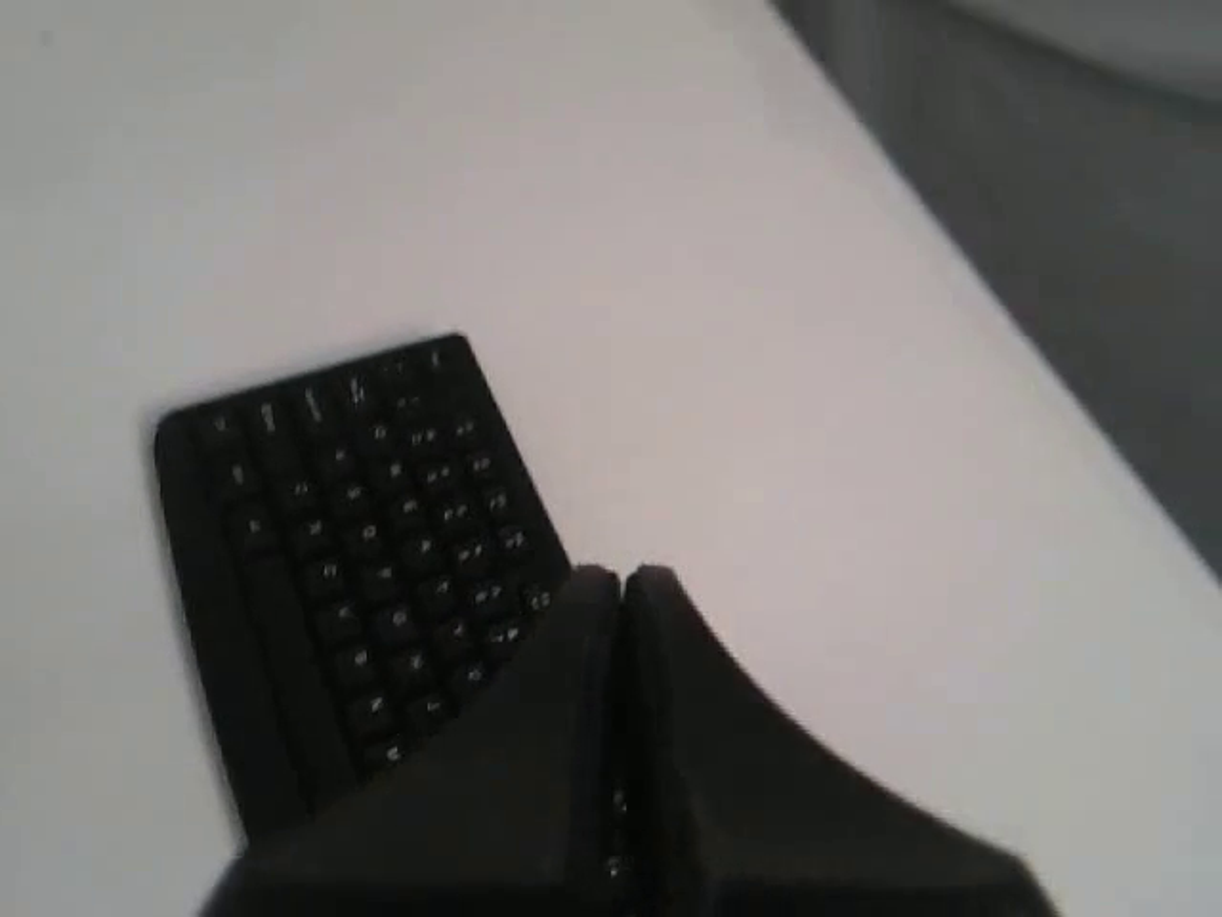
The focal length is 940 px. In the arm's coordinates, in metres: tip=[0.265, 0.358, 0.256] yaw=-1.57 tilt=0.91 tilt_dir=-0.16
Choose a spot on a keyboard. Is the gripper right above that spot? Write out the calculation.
Keyboard: pixel (361, 554)
Spot straight below the gripper: (444, 883)
Gap right in the image ≈ -0.047 m
Gap up in the image ≈ 0.118 m
Image right, in the arm's axes = (cos(yaw), sin(yaw)) = (cos(-1.57), sin(-1.57)) = (0.001, -1.000)
Image up, in the arm's axes = (-sin(yaw), cos(yaw)) = (1.000, 0.001)
Move = gap right * image right + gap up * image up = -0.047 * (0.001, -1.000) + 0.118 * (1.000, 0.001) = (0.118, 0.047) m
Goal = tip + move = (0.265, 0.358) + (0.118, 0.047) = (0.383, 0.405) m
Length of the move = sqrt(0.118^2 + 0.047^2) = 0.127 m
Lined up (within 0.02 m)? 0.127 >= 0.02, so no
